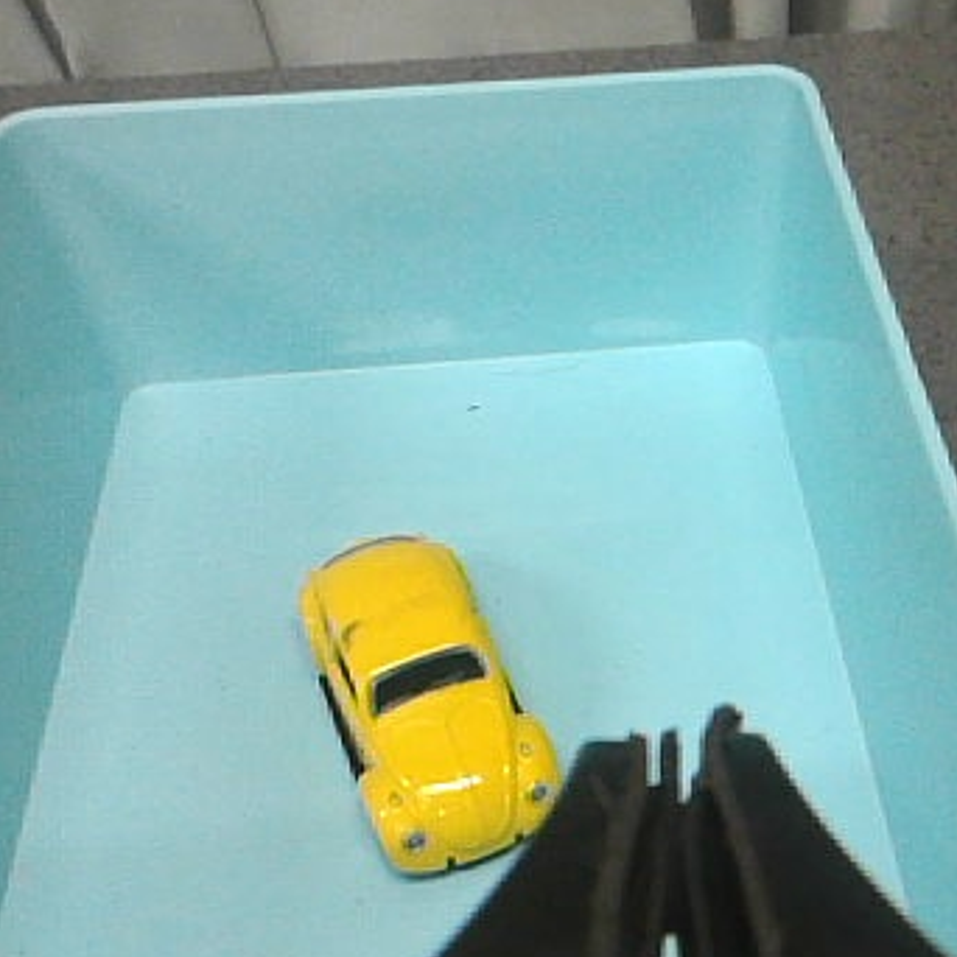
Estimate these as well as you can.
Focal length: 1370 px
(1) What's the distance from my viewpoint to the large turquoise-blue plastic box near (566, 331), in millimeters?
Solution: 471 millimeters.
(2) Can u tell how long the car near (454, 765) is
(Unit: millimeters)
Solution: 89 millimeters.
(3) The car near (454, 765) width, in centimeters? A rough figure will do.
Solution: 4 centimeters.
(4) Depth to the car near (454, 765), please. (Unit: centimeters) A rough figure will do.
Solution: 33 centimeters.
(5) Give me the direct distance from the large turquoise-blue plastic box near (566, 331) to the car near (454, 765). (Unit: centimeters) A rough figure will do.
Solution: 19 centimeters.
